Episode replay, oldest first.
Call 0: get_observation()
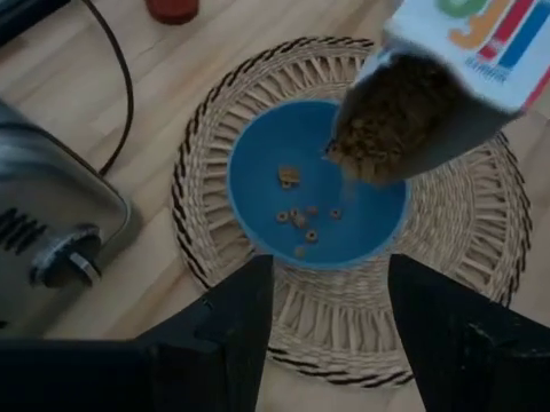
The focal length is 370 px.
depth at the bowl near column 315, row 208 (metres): 0.361
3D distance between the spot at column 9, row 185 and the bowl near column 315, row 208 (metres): 0.240
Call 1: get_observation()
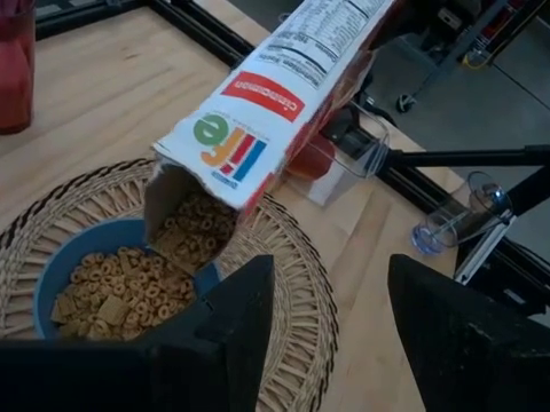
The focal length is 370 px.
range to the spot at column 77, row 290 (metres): 0.351
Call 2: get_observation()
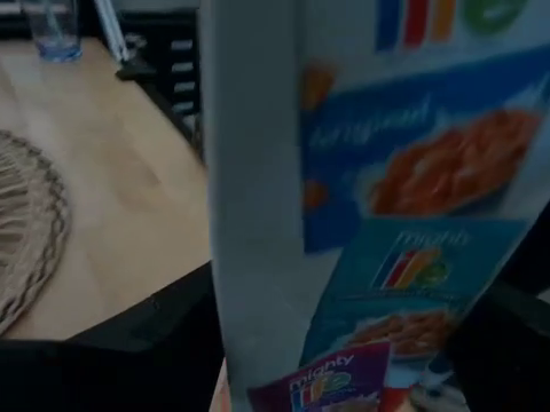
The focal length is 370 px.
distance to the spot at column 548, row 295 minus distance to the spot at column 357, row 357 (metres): 1.282
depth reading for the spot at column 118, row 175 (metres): 0.413
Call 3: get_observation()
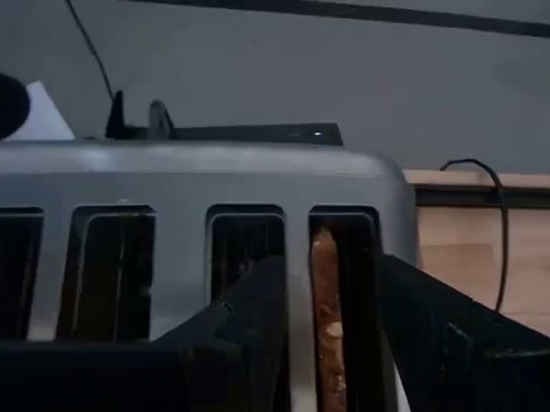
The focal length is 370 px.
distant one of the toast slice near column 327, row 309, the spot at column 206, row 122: spot at column 206, row 122
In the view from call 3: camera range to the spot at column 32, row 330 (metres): 0.152
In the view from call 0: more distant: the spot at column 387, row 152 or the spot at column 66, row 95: spot at column 66, row 95
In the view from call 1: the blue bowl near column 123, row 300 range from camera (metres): 0.359
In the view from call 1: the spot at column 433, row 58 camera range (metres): 3.102
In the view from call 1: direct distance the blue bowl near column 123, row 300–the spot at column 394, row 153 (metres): 0.499
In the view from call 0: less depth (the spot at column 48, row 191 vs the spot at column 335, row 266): spot at column 48, row 191
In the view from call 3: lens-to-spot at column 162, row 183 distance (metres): 0.167
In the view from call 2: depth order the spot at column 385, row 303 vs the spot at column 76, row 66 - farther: spot at column 76, row 66
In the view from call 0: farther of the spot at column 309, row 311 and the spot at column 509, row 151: spot at column 509, row 151
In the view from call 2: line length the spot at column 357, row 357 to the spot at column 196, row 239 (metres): 0.290
